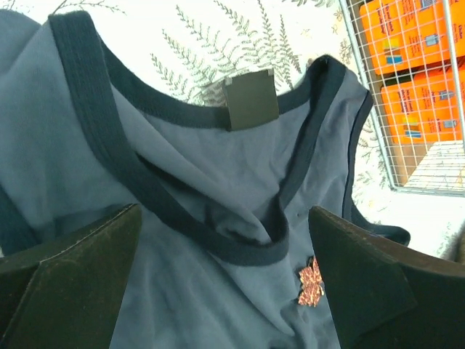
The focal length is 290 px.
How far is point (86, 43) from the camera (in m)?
0.113
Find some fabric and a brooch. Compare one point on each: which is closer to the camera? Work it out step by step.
Fabric: at (203, 305), depth ≈ 18.3 cm
Brooch: at (311, 282), depth ≈ 24.5 cm
Comparison: 18.3 < 24.5
Closer: fabric
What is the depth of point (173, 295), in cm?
17.1
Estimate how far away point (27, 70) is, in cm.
10.7
